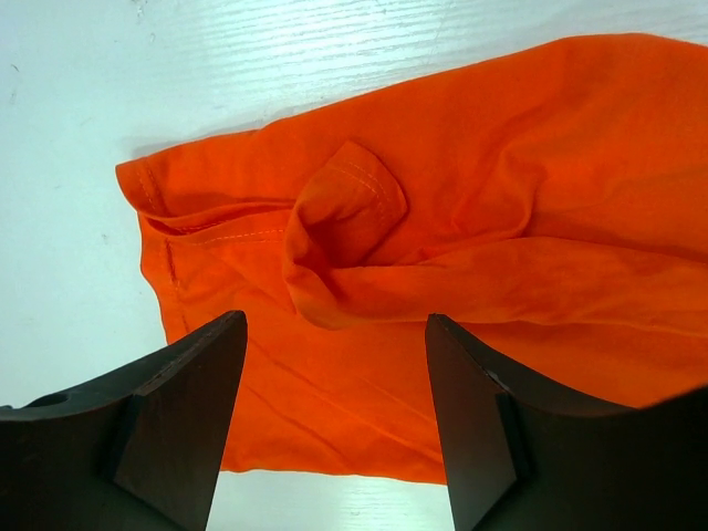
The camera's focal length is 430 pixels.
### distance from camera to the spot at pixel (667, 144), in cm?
Approximately 18.1 cm.

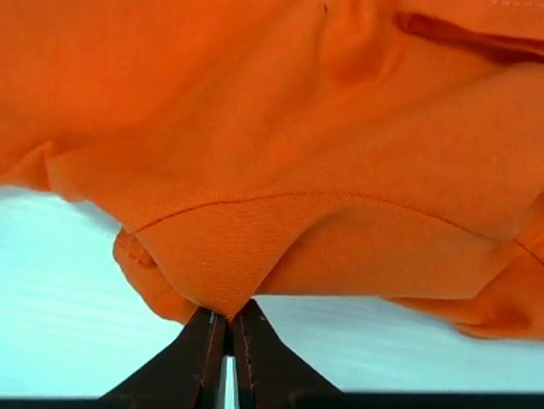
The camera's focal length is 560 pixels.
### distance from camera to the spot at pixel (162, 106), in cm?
Approximately 18.8 cm.

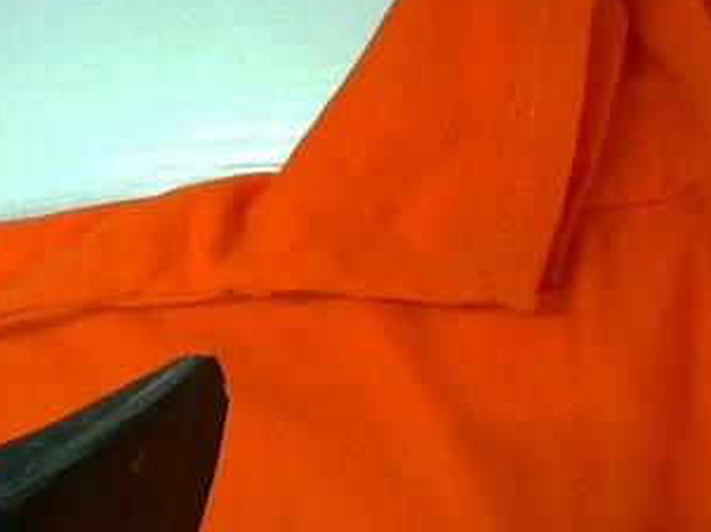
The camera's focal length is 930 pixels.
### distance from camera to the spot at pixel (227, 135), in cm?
Approximately 27.2 cm.

